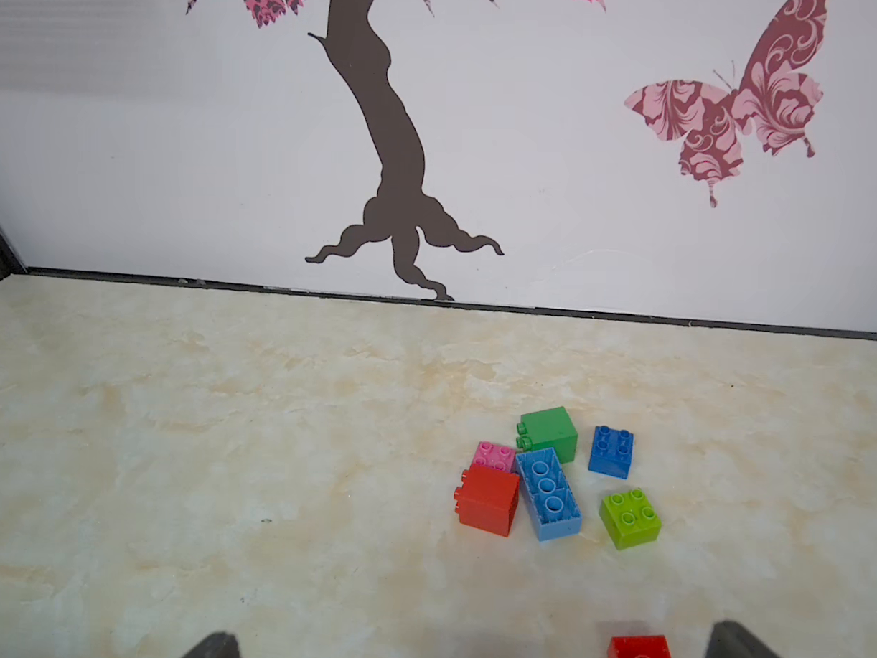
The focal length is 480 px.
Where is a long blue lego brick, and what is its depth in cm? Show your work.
Position in the image: (556, 516)
Endpoints: (530, 452), (563, 536)
Span in pixels = √((563 - 530)² + (536 - 452)²) = 90 px
Physical span ≈ 6.6 cm
Depth = focal length × physical span / span in pixels = 480 × 6.6 / 90 = 35.2 cm
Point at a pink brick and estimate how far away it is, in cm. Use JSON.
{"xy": [499, 456], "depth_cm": 39.1}
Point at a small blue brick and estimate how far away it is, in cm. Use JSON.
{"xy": [613, 444], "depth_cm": 40.1}
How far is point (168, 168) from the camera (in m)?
0.584
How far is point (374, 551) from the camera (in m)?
0.358
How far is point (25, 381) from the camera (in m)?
0.504
